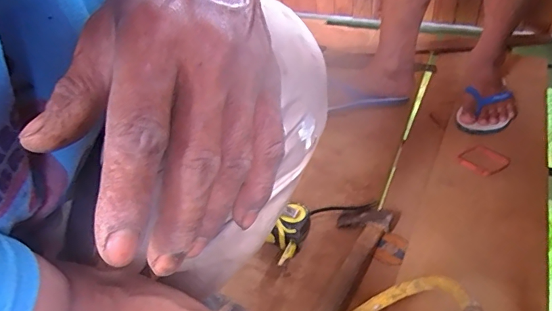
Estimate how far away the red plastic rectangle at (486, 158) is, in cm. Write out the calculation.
Edge pixels: (462, 151), (502, 170)
Actual size ≈ 8.5 cm
Size in pixels = √((502 - 462)² + (170 - 151)²) = 44 px
Focal length ≈ 440 px
Distance = focal length · actual size / size in pixels = 440 · 8.5 / 44 = 85.0 cm
